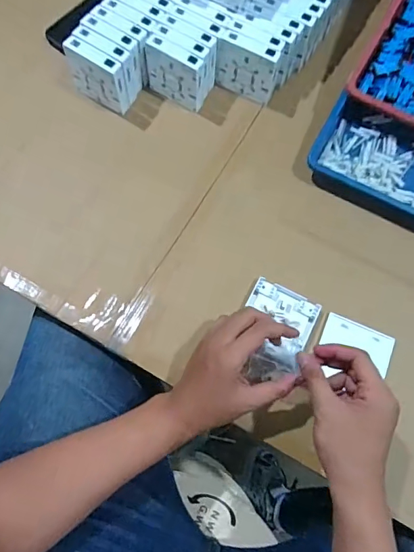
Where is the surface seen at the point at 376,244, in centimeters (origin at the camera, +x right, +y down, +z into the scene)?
(23.1, -4.3, 58.6)

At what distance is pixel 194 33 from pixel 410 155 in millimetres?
346

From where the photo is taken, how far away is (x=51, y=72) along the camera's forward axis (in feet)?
2.226

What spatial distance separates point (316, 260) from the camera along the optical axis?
622 millimetres

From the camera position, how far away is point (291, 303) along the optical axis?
0.544m

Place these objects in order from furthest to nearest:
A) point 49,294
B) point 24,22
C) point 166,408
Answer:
point 24,22 → point 49,294 → point 166,408

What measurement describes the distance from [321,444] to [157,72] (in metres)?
0.538

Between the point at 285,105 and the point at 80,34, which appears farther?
the point at 285,105

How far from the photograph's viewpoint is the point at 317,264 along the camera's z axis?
0.622 m

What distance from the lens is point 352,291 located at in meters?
0.605

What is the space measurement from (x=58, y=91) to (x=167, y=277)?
35.8 cm

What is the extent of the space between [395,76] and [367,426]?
47.1 centimetres

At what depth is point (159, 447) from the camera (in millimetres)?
423

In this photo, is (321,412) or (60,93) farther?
(60,93)

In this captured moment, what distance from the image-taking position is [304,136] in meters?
0.642

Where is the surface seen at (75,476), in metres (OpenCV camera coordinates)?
(-0.117, 0.178, 0.381)

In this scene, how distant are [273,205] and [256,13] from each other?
0.268m

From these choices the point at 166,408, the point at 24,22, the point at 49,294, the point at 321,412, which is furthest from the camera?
the point at 24,22

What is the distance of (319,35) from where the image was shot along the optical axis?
67.1 cm

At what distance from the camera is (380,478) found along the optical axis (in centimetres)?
38.1

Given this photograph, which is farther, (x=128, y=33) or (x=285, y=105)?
(x=285, y=105)

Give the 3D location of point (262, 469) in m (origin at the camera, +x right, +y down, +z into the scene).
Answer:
(0.138, 0.479, 1.065)

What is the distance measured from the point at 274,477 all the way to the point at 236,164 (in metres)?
0.768
